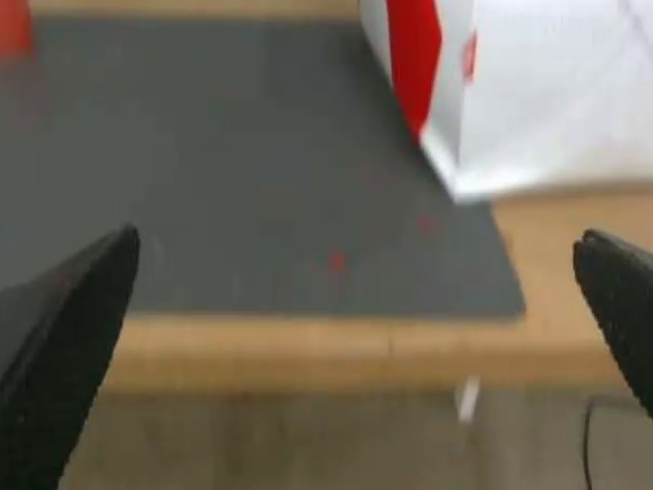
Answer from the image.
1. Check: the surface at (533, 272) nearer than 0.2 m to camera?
No
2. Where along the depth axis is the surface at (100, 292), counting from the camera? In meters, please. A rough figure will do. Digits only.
0.10
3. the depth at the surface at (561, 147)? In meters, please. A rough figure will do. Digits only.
0.36
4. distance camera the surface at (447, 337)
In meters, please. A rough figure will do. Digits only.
0.28
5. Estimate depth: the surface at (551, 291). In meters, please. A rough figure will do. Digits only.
0.31
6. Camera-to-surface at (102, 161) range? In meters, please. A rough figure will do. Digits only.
0.39
